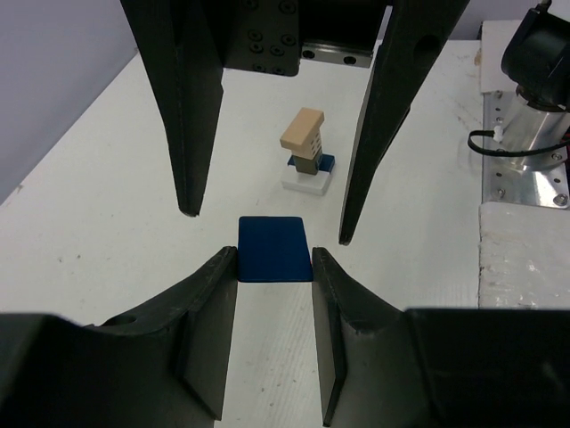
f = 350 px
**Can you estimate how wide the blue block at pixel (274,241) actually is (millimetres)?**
30

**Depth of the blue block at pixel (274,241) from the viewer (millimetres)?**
153

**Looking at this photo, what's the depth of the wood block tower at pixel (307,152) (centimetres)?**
42.7

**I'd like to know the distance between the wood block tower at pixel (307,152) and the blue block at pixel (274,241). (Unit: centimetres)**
28.9

